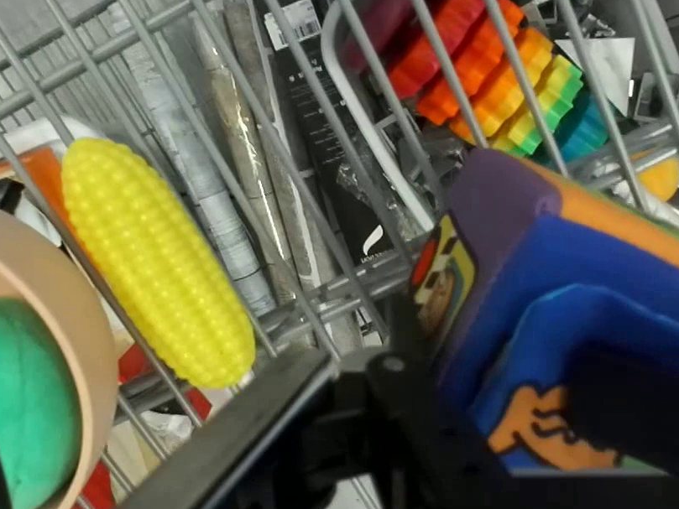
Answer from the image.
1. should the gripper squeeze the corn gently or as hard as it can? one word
gently
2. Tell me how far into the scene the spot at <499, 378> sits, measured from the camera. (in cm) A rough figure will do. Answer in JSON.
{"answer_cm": 13}
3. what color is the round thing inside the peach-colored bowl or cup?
green, a bit teal
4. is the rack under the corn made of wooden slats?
no, the rack is made of grey metal wire.
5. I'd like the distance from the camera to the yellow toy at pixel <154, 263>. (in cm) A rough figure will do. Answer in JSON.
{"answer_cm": 19}
